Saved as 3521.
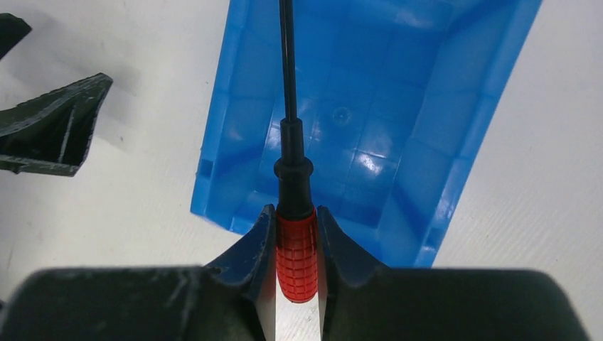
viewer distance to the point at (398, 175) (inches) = 11
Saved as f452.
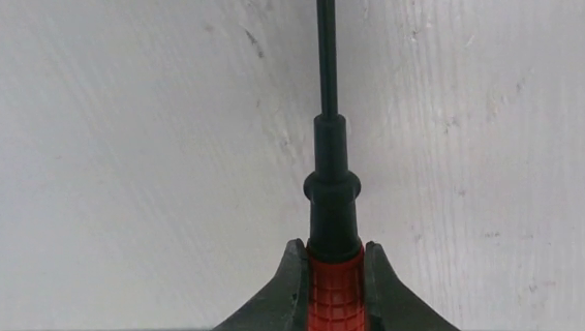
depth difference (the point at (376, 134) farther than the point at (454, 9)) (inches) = 1
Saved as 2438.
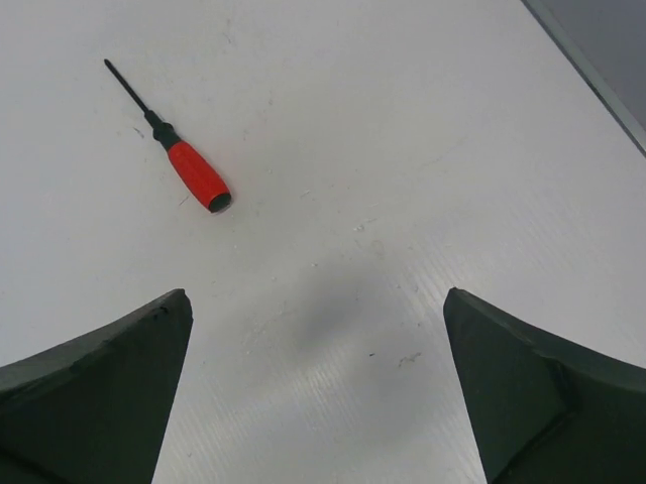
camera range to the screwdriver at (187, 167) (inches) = 12
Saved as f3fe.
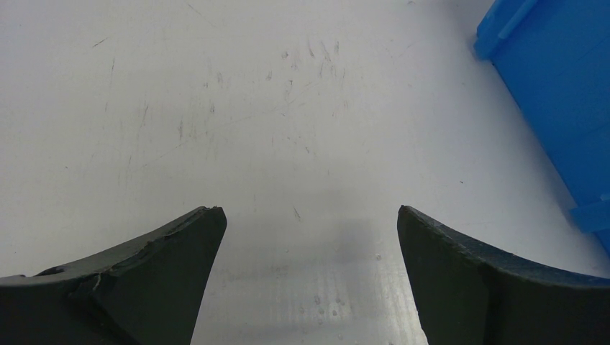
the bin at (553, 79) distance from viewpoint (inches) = 8
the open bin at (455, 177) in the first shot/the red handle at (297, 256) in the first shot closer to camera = red handle
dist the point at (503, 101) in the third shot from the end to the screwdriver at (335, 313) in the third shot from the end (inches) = 4
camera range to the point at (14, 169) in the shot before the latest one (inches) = 13
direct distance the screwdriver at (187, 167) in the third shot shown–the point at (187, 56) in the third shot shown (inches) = 4
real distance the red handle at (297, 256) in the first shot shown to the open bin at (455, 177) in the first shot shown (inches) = 4
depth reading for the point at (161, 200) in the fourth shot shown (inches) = 8
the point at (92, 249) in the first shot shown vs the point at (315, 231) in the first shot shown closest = point at (315, 231) in the first shot shown
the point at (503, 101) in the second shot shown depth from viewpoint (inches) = 7
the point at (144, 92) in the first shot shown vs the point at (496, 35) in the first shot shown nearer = point at (496, 35) in the first shot shown
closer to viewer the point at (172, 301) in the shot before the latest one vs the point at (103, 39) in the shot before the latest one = point at (172, 301) in the shot before the latest one
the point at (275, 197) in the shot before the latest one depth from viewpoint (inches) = 12
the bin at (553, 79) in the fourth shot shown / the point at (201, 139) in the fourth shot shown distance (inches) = 9
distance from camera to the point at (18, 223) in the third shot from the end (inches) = 9
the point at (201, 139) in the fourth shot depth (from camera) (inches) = 9
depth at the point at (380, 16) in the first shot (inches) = 10
